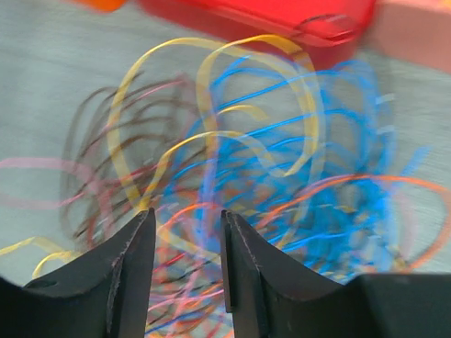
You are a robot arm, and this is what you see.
<question>Measured only along the gripper's pointing direction, how far away from the fingertips is the red tray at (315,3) in inches?</question>
<answer>7.1 inches</answer>
<question>how much do we shift the wrist sideways to center the fingers on the red tray
(Unit: inches)</question>
<answer>right: 3.5 inches</answer>
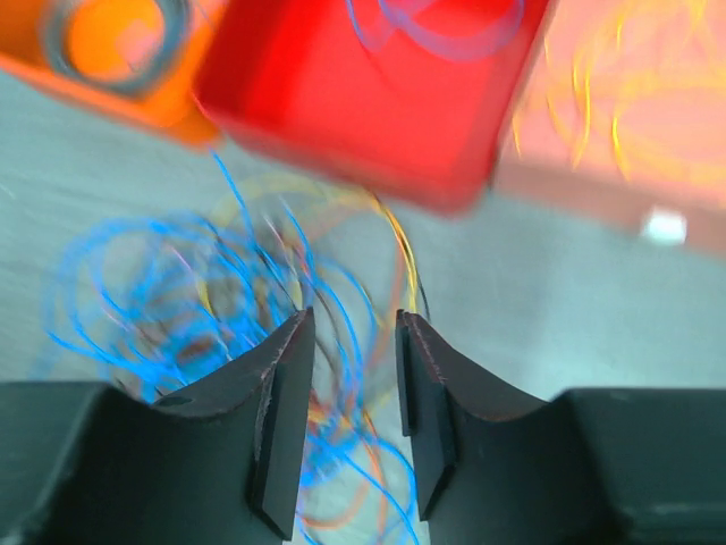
<question>Measured only along the gripper's pointing direction, how far away from the fingertips is the red tray at (402,122) in inches?</question>
<answer>7.3 inches</answer>
<question>how much do we shift the wrist sideways to center the fingers on the red tray at (402,122)
(Unit: inches)</question>
<answer>right: 1.1 inches</answer>
